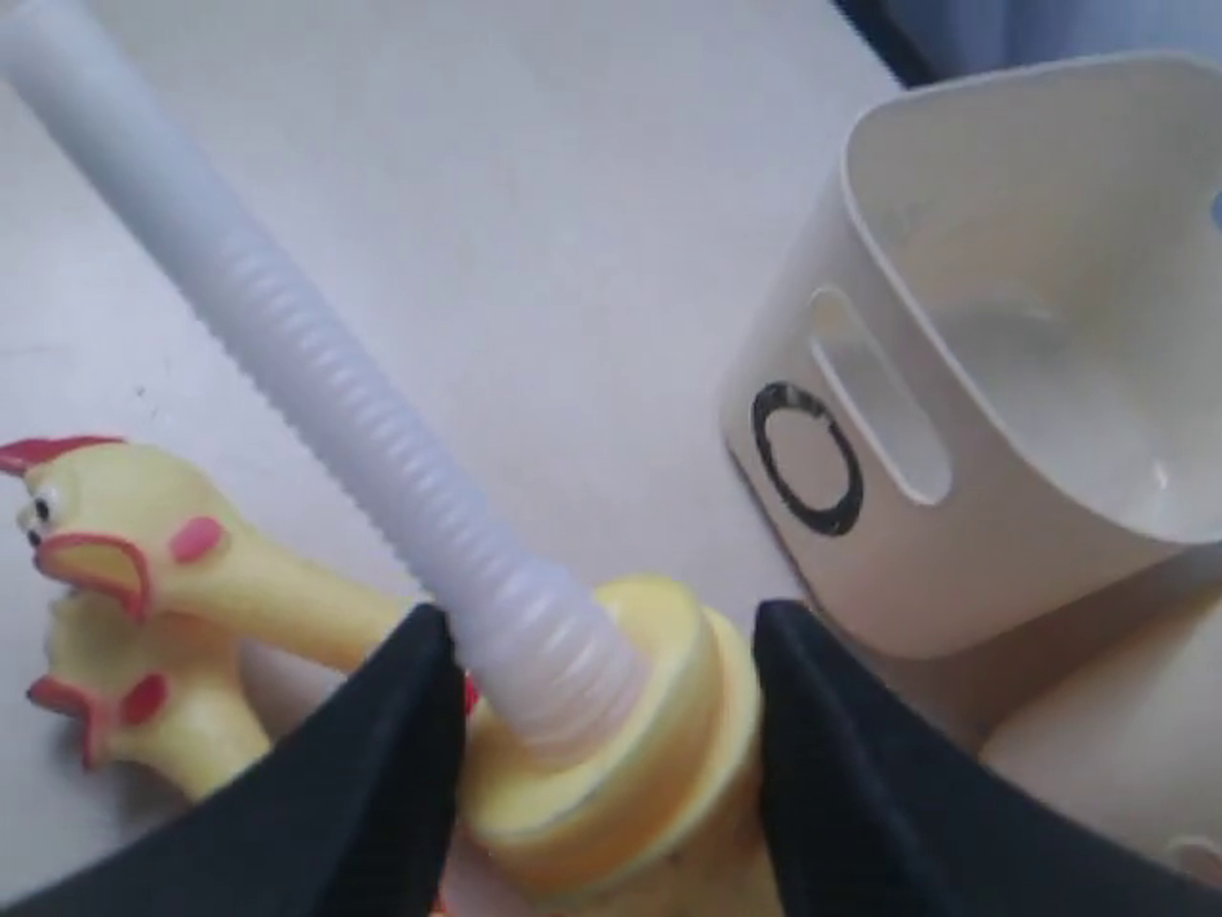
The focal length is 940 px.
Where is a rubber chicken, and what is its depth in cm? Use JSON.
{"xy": [125, 520], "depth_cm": 26.7}
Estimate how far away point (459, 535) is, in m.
0.097
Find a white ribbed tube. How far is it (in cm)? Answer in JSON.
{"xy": [548, 660], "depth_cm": 9.4}
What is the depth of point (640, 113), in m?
0.521
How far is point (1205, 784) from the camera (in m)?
0.245
